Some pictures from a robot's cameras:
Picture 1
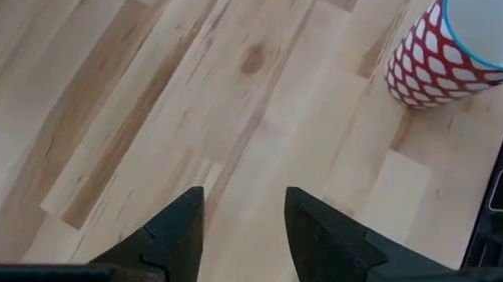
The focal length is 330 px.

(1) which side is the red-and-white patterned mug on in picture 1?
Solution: Right.
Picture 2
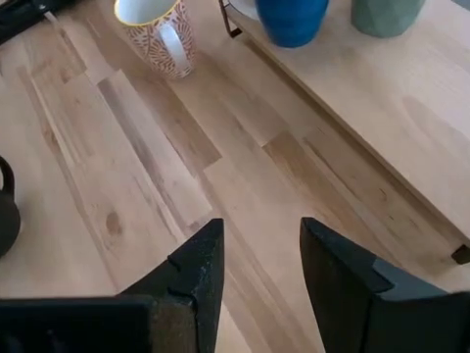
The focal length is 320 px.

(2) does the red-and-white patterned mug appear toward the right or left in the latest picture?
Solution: Left.
